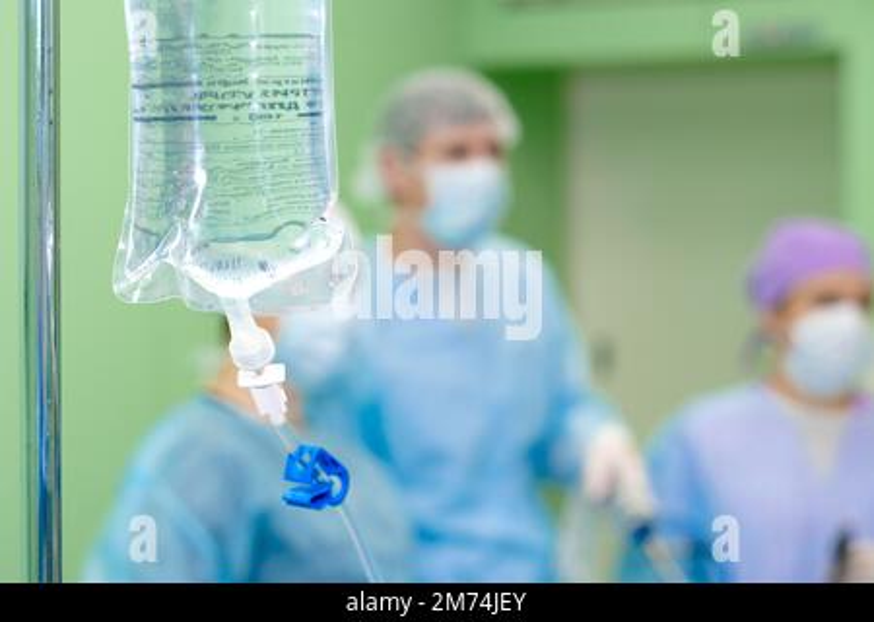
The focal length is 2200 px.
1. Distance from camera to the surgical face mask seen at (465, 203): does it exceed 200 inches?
No
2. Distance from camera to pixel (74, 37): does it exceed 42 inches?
Yes
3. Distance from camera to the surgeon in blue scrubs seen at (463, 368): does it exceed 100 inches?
Yes
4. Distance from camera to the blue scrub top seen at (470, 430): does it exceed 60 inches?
Yes
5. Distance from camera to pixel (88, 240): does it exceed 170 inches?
No
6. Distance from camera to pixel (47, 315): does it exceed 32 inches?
Yes
